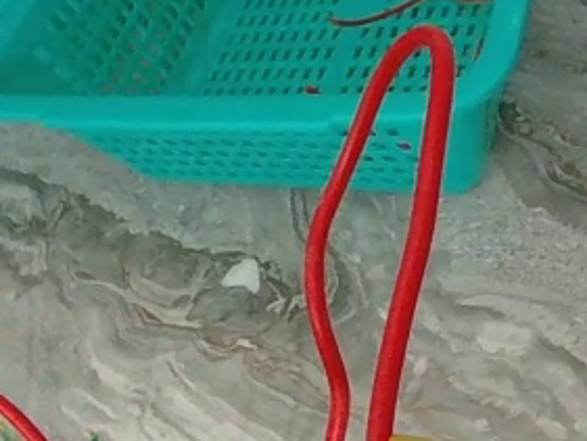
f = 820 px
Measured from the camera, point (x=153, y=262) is 0.432 m away.
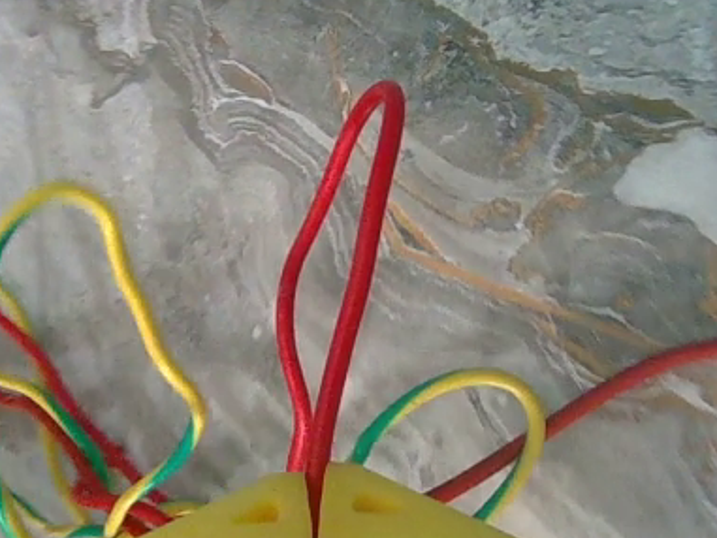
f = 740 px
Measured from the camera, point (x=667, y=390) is 0.134 m away.
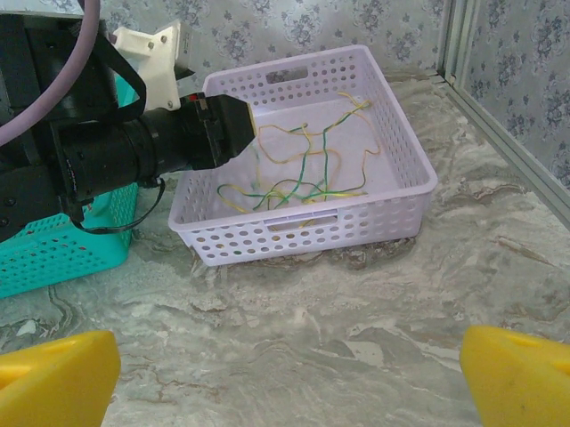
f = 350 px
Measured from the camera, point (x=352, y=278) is 0.351 m away.
